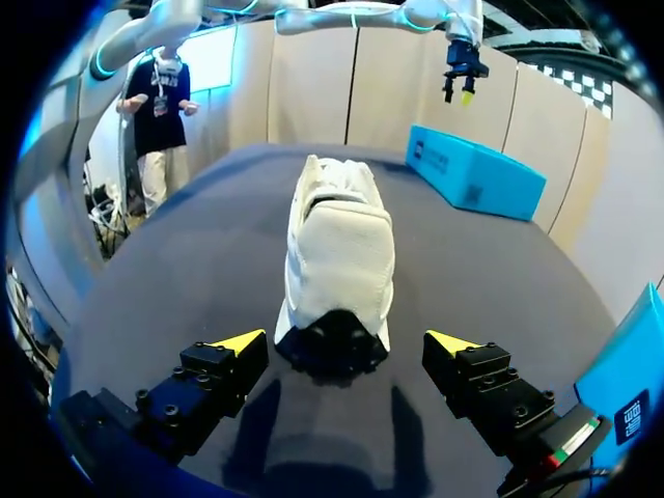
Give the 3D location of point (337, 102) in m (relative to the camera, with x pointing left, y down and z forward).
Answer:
(0.068, -1.153, 1.354)

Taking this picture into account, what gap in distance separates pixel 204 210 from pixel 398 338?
1.210 ft

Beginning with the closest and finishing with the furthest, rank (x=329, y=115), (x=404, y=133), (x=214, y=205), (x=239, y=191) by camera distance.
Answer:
1. (x=214, y=205)
2. (x=239, y=191)
3. (x=329, y=115)
4. (x=404, y=133)

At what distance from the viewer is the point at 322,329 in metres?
0.108

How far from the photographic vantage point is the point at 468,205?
423mm

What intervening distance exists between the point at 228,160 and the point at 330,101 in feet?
3.890

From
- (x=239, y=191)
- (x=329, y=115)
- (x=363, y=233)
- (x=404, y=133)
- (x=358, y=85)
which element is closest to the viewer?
(x=363, y=233)

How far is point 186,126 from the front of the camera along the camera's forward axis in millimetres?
1352

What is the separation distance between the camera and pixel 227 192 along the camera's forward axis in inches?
15.19

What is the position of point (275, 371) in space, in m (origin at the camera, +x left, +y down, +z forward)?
(0.055, 0.089, 0.144)

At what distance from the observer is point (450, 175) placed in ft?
1.411

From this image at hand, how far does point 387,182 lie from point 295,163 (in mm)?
264

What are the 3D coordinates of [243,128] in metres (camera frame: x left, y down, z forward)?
(0.942, -1.158, 1.584)

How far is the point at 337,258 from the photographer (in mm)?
99

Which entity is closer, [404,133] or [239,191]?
[239,191]

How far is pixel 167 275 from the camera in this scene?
19.9 cm

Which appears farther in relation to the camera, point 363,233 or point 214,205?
point 214,205

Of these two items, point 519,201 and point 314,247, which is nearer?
point 314,247

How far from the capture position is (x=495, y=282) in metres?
0.248

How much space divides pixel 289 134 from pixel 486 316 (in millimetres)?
1921

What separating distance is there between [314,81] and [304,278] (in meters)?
1.820

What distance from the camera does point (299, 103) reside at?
4.715 ft

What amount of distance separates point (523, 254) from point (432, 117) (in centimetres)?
168.2
